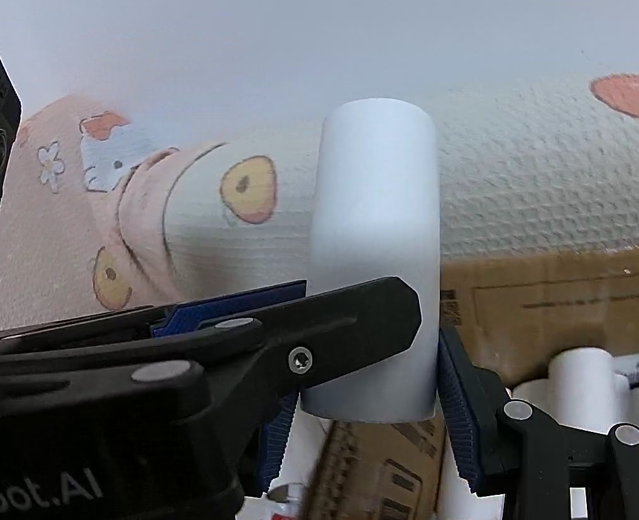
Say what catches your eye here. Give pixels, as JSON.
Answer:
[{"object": "cardboard box", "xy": [615, 276]}]

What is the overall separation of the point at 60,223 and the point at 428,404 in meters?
0.463

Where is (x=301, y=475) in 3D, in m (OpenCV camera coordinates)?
(-0.021, 0.200, 0.320)

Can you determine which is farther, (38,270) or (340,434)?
(38,270)

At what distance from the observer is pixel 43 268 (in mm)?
379

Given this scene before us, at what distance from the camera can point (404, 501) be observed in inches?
7.97

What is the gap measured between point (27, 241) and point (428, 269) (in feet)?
1.519

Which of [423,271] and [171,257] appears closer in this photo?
[423,271]

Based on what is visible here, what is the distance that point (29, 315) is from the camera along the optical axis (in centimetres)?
36.0

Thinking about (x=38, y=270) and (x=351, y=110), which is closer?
(x=351, y=110)

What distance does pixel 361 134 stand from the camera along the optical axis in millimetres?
120

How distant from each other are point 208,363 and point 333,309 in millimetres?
30

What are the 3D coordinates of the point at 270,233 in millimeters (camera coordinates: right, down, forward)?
(-38, -20, 300)

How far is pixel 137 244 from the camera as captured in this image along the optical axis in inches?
16.05

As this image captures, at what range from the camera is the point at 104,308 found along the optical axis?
42.7cm

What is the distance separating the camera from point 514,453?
6.5 centimetres

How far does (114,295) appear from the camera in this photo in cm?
43.6

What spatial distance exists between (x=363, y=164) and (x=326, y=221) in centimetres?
2.1
